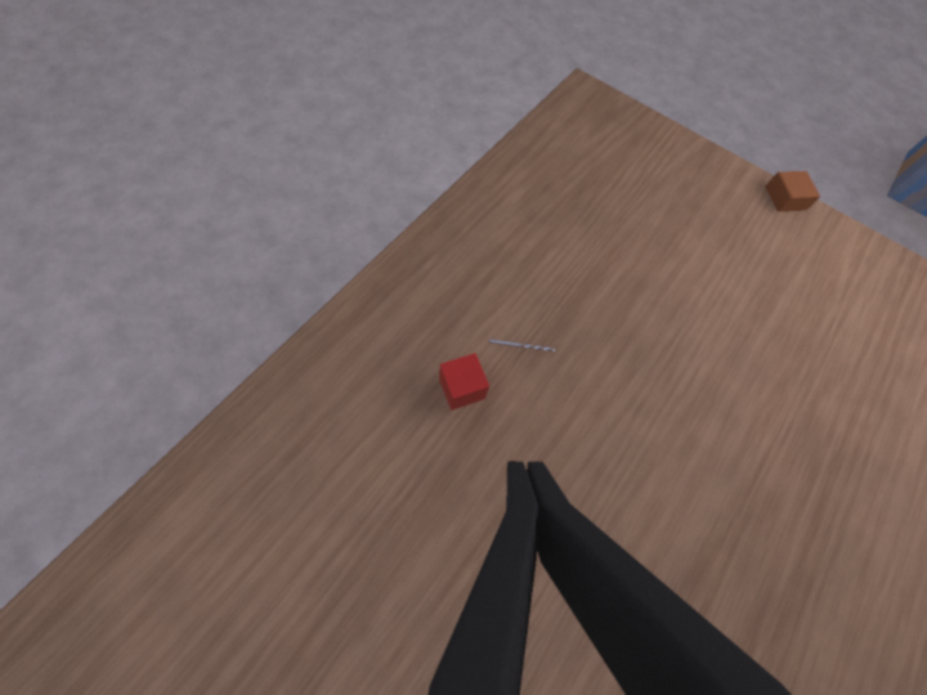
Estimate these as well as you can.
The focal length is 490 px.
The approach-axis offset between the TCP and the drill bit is 12.7in.
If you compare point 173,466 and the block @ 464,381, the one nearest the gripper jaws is the block @ 464,381.
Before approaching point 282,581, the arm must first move 6.0in to the left and 6.2in down.
